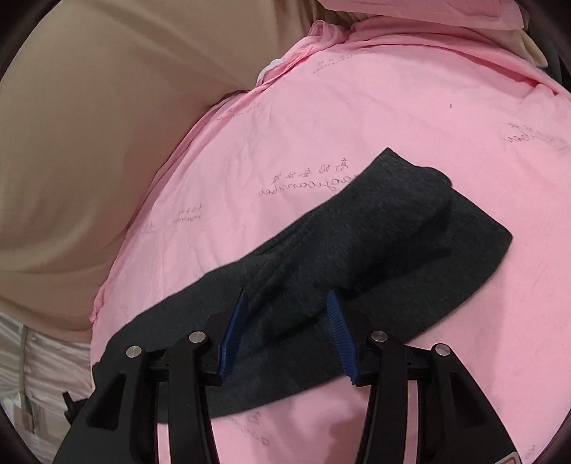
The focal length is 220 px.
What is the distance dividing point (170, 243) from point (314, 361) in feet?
0.842

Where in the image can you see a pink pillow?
[410,11]

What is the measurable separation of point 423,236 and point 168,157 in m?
0.495

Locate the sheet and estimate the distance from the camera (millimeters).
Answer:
[392,125], 154 millimeters

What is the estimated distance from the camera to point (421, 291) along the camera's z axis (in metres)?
0.103

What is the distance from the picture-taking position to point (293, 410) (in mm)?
116

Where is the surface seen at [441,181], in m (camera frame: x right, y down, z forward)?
(0.094, -0.035, 0.106)

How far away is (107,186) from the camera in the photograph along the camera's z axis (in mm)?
361

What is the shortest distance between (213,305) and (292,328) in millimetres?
80

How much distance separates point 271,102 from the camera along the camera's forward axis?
0.282 m

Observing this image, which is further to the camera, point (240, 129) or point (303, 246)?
point (240, 129)

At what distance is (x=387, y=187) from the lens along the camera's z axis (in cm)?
12.0

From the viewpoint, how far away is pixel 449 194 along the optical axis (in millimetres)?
101

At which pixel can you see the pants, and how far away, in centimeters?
[357, 250], 11.5 centimeters

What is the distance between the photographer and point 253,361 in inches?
5.70

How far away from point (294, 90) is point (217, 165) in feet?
0.505

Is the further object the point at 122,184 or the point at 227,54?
the point at 122,184

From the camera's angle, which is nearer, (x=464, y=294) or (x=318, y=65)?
(x=464, y=294)

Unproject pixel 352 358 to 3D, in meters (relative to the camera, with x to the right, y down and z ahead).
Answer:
(0.023, 0.042, 0.067)

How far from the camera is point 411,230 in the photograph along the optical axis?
0.346ft
